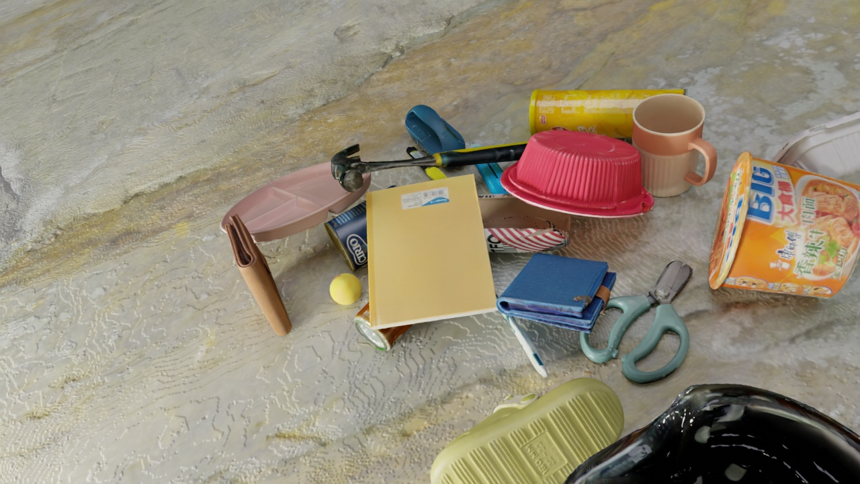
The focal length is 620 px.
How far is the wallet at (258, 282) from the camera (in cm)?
77.2
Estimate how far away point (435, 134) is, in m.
0.917
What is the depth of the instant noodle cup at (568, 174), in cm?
76.8
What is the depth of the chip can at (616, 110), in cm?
88.5
